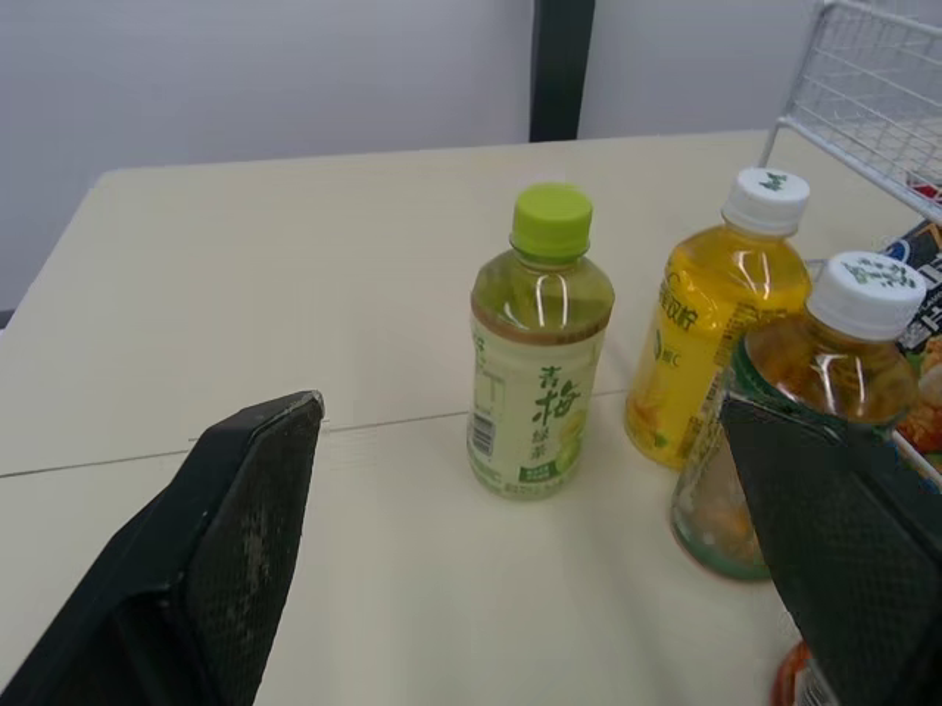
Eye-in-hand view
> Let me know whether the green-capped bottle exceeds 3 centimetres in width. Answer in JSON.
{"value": true}
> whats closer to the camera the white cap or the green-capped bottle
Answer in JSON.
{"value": "white cap"}
